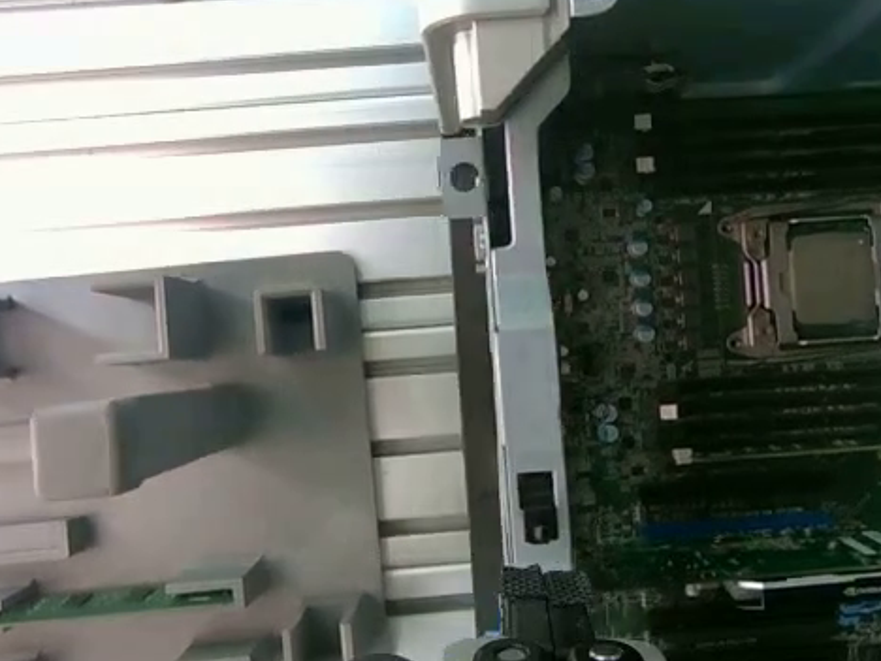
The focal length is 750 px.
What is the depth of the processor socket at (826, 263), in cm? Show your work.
True size: about 7.2 cm
Endpoints: (822, 203), (832, 352)
Apparent size = sqrt((832 - 822)^2 + (352 - 203)^2) = 149 px
Distance = focal length * true size / apparent size = 750 * 7.2 / 149 = 36.2 cm
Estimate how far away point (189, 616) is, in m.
0.359
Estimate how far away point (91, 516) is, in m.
0.360
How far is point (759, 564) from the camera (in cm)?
30.2
